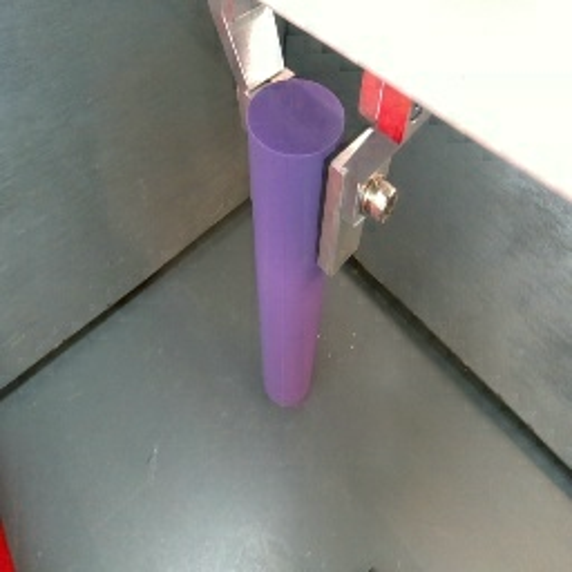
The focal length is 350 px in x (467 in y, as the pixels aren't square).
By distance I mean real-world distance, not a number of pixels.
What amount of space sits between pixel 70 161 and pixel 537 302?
307 mm

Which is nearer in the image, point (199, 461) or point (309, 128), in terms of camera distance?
point (309, 128)

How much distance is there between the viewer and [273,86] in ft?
0.442

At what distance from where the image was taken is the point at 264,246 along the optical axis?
0.484 feet

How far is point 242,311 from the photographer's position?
0.261 meters

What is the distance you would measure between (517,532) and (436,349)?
0.090 meters

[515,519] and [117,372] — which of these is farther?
[117,372]

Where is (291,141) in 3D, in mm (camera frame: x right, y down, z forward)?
(4, -37, 119)

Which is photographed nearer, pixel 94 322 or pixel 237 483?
pixel 237 483

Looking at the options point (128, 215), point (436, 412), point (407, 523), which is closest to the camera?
point (407, 523)

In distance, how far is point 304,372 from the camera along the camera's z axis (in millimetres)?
213

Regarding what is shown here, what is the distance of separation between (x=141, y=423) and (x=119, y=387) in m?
0.027

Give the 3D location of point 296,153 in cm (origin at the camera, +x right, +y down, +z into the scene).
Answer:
(0.6, -3.4, 11.6)

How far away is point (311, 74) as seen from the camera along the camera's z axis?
11.55 inches

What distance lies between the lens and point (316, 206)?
0.432 ft

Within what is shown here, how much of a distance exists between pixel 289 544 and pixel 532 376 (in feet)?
0.531

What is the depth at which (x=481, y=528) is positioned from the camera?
0.195 meters

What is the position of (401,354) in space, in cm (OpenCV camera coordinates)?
(8.5, 3.5, 24.5)

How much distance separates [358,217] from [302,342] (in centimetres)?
7.6

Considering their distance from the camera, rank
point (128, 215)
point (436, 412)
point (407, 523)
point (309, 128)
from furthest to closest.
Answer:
point (128, 215) → point (436, 412) → point (407, 523) → point (309, 128)

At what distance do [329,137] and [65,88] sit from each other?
0.206 metres

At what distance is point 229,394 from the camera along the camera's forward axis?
23.2 cm

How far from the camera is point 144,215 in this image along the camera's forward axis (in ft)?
0.859
